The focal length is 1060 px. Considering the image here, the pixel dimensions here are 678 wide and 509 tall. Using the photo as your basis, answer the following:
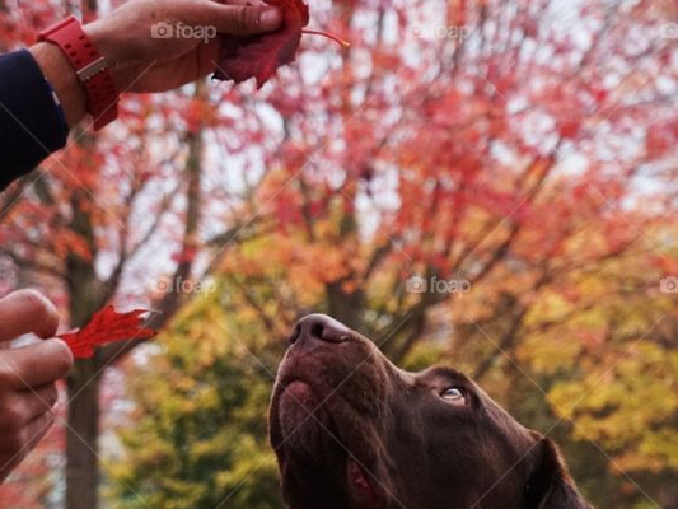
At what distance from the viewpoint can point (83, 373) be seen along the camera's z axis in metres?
9.35

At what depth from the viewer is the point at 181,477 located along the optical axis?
49.6 ft

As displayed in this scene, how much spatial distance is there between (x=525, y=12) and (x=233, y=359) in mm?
6630

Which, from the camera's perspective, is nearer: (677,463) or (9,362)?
(9,362)

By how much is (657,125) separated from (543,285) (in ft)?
5.88

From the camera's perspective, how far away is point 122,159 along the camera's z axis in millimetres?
7470

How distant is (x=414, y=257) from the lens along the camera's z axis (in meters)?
8.39

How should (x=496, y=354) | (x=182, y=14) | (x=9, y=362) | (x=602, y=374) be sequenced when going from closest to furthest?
1. (x=9, y=362)
2. (x=182, y=14)
3. (x=602, y=374)
4. (x=496, y=354)

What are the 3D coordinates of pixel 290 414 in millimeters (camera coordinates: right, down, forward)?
(-112, 372, 2474)

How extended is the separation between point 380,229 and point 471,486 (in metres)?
5.81

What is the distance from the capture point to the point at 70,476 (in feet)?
29.8

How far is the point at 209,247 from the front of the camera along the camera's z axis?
8325 millimetres

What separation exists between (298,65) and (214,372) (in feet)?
22.7

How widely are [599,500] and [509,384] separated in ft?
12.4

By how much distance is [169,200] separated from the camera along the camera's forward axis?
8565mm

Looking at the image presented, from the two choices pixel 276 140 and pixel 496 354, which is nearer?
pixel 276 140

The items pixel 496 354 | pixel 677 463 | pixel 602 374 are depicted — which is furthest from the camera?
pixel 677 463

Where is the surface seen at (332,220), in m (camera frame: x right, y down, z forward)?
(-0.05, -0.27, 8.56)

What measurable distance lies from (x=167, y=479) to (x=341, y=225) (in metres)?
7.53

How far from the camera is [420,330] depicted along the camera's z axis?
8.91 meters

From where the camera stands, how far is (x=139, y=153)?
7.63 m

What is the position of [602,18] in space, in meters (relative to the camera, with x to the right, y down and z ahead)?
(2.11, -1.89, 8.52)

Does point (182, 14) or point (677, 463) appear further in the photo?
point (677, 463)
